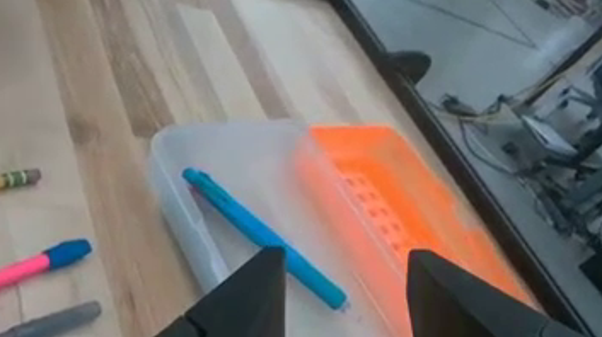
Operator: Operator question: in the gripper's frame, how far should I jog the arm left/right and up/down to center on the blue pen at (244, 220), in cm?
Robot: 4.4 centimeters to the left, 9.7 centimeters down
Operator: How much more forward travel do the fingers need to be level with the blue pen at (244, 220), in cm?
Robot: 22.8 centimeters
